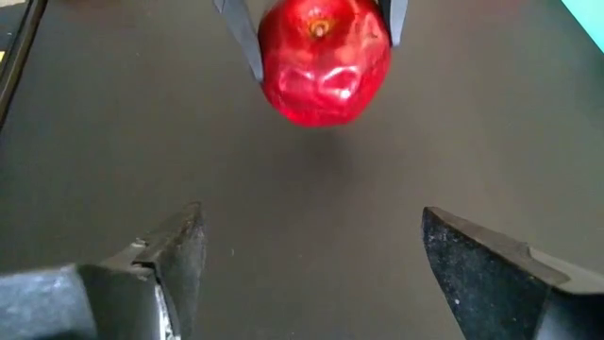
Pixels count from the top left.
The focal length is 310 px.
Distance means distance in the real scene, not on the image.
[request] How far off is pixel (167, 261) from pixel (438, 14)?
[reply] Around 31.0 centimeters, point to point.
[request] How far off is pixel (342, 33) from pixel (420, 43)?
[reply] Around 15.1 centimeters, point to point.
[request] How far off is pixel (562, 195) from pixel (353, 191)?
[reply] Around 13.7 centimeters, point to point.
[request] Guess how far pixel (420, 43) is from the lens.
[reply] I'd estimate 26.9 centimeters.
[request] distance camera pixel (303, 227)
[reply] It's 21.5 centimeters away.
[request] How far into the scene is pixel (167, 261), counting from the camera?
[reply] Close to 6.8 centimeters.
